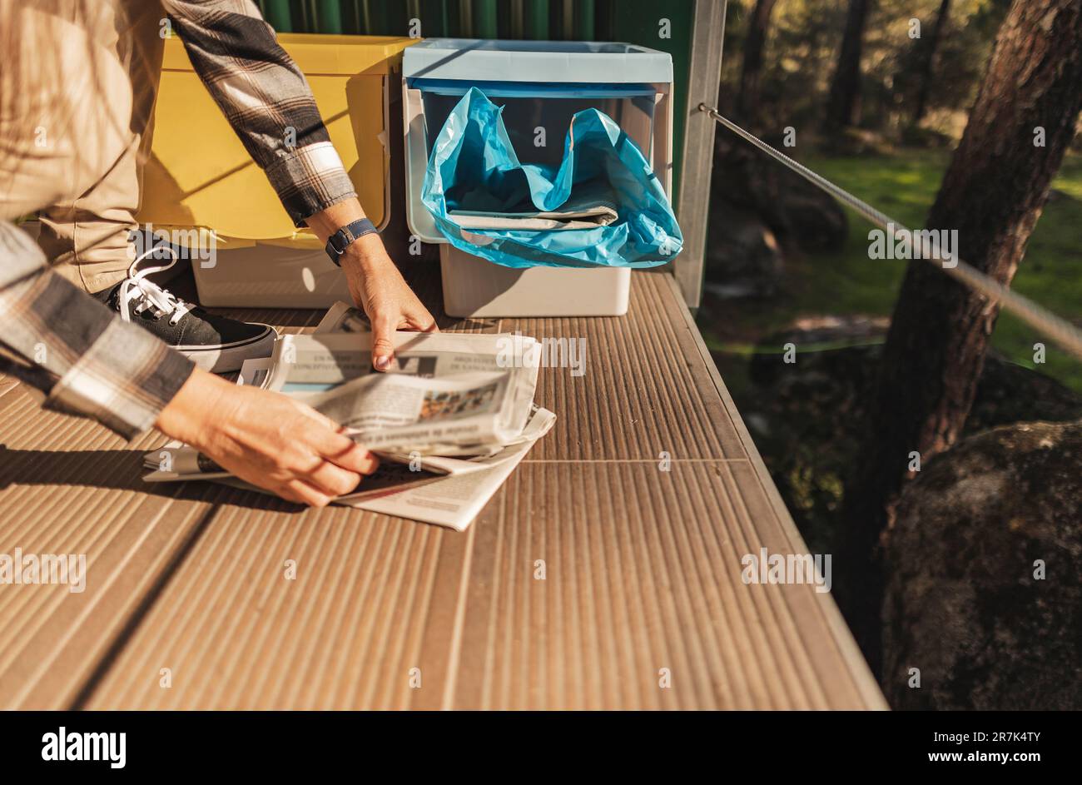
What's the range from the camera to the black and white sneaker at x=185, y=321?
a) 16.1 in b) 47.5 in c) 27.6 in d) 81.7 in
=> b
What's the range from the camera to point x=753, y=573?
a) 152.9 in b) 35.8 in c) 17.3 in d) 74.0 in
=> b
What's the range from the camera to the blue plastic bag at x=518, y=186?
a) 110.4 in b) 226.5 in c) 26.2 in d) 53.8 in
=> d
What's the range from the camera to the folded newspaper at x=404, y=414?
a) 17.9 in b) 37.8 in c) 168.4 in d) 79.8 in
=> b
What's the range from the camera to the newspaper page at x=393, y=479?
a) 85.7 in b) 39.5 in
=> b
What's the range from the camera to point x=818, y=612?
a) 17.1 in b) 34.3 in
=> b
